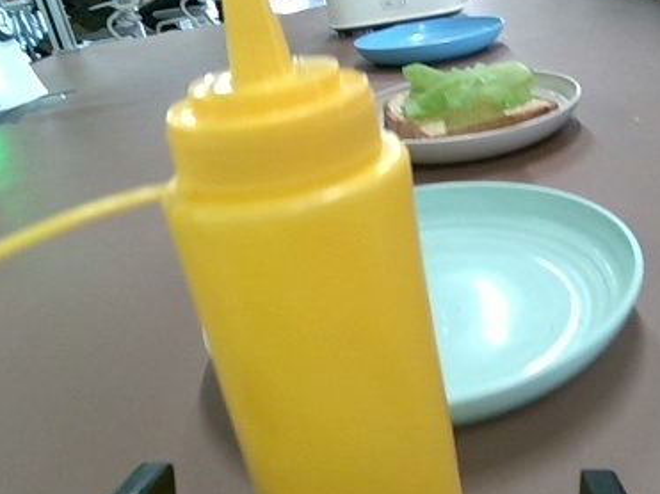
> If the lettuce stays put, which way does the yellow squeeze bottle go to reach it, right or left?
right
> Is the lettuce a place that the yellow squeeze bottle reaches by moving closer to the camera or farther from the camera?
farther
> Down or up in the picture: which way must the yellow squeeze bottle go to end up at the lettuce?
up
